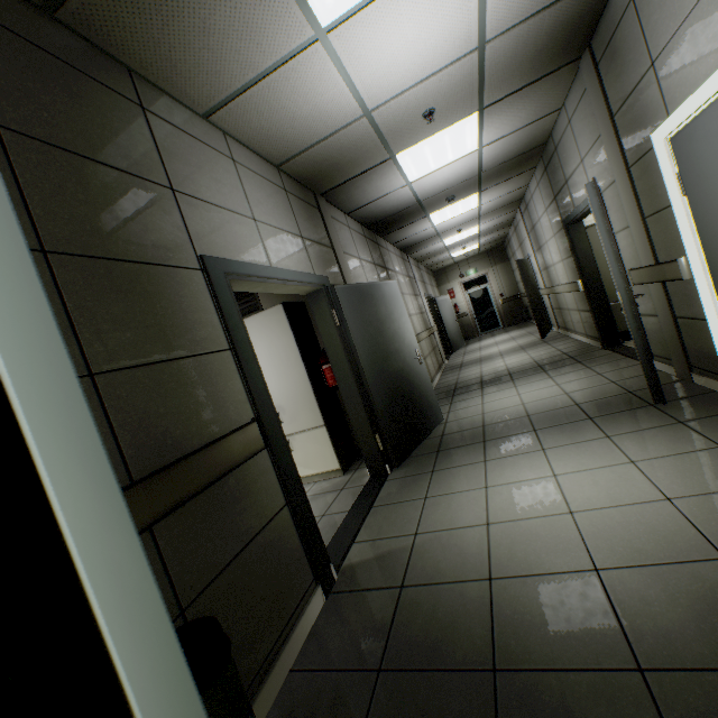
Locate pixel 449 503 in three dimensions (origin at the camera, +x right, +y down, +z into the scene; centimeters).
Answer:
(70, 112, 279)

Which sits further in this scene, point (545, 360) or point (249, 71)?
point (545, 360)

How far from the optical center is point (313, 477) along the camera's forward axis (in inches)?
171

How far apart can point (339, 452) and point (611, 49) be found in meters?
4.54

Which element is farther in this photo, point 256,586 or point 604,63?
point 604,63

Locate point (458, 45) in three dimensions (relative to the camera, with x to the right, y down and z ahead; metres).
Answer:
(0.76, -2.38, 2.73)

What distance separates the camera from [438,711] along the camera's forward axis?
4.41ft

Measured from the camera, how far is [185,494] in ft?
4.92

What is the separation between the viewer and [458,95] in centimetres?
338

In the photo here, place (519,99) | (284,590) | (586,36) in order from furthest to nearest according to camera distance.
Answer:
(519,99) > (586,36) > (284,590)

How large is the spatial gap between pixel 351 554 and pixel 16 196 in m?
2.63

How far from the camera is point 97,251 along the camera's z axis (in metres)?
1.53

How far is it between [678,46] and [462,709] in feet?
12.5

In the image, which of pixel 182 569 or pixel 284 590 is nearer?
pixel 182 569

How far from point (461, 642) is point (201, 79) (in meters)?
3.40

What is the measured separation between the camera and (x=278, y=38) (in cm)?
216

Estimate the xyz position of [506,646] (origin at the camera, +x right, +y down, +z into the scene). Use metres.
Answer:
(0.62, 1.20, 1.50)

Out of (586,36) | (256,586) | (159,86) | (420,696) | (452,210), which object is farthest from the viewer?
(452,210)

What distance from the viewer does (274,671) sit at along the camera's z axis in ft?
5.50

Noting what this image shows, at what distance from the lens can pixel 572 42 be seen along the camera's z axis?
10.4 ft

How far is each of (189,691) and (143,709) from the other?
0.07m

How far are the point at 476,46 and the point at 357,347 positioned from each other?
2675 millimetres

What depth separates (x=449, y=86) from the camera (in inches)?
126
